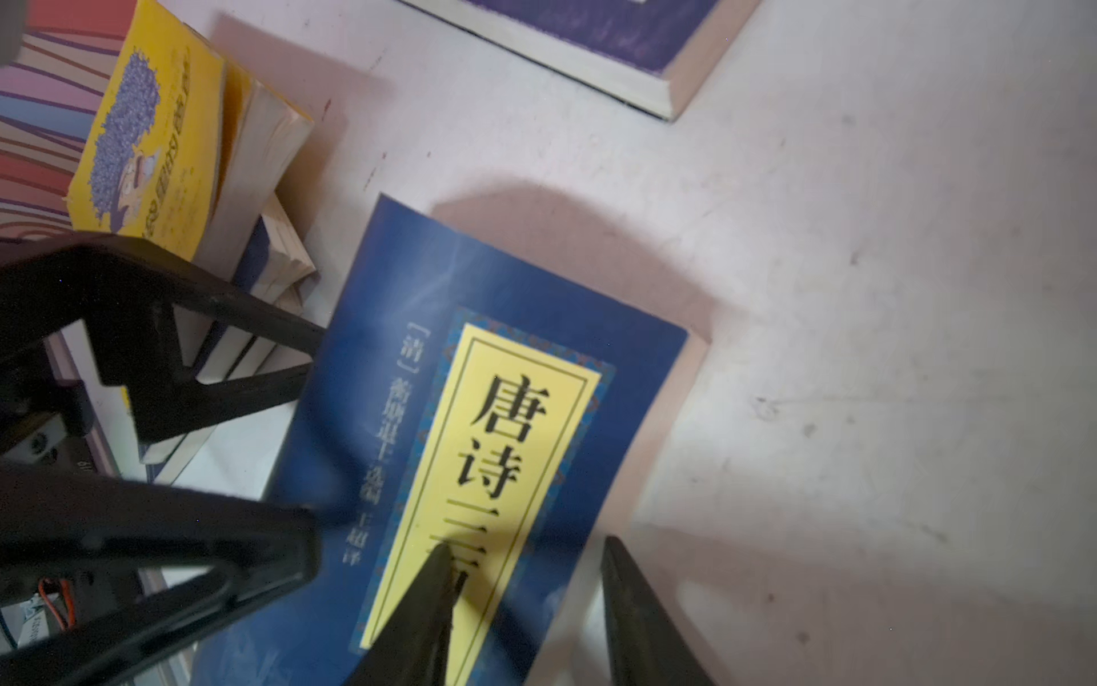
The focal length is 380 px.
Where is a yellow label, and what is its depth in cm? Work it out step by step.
Position in the image: (516, 394)
Edges: (412, 486), (529, 530)
Apparent size = sqrt((529 - 412)^2 + (530 - 486)^2) = 125 px
Physical size: about 3.1 cm
Distance = focal length * physical size / apparent size = 380 * 3.1 / 125 = 9.4 cm
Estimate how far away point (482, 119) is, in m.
0.136
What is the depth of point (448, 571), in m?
0.086
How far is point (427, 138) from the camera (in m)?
0.149
